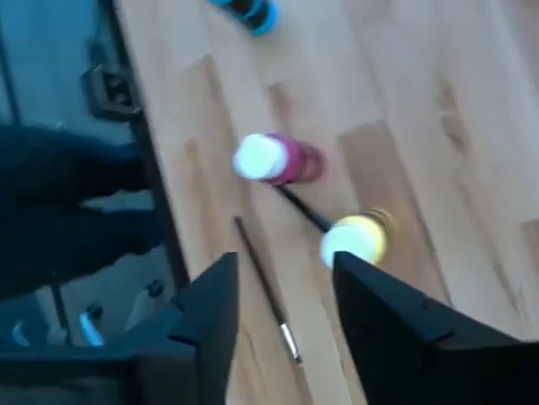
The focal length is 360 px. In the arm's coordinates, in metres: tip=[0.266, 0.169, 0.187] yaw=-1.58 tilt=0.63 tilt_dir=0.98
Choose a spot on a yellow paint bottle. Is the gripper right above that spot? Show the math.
Yellow paint bottle: at (358, 235)
Where the gripper would land: (386, 227)
Offset right in the image ≈ -0.008 m
Offset up in the image ≈ -0.003 m
Image right, in the arm's axes = (cos(yaw), sin(yaw)) = (cos(-1.58), sin(-1.58)) = (-0.009, -1.000)
Image up, in the arm's axes = (-sin(yaw), cos(yaw)) = (1.000, -0.009)
Move = offset right × image right + offset up × image up = -0.008 × (-0.009, -1.000) + (-0.003) × (1.000, -0.009) = (-0.003, 0.008) m
Target = tip + move = (0.266, 0.169) + (-0.003, 0.008) = (0.263, 0.177) m
Distance to move = √((-0.003)² + 0.008²) = 0.009 m
Lined up (within 0.02 m)? 0.009 < 0.02, so yes
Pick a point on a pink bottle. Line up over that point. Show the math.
Pink bottle: at (276, 159)
Where the gripper would land: (386, 227)
Offset right in the image ≈ -0.057 m
Offset up in the image ≈ 0.040 m
Image right, in the arm's axes = (cos(yaw), sin(yaw)) = (cos(-1.58), sin(-1.58)) = (-0.009, -1.000)
Image up, in the arm's axes = (-sin(yaw), cos(yaw)) = (1.000, -0.009)
Move = offset right × image right + offset up × image up = -0.057 × (-0.009, -1.000) + 0.040 × (1.000, -0.009) = (0.041, 0.057) m
Target = tip + move = (0.266, 0.169) + (0.041, 0.057) = (0.307, 0.226) m
Distance to move = √(0.041² + 0.057²) = 0.070 m
Lined up to begin with (within 0.02 m)? 0.070 ≥ 0.02, so no
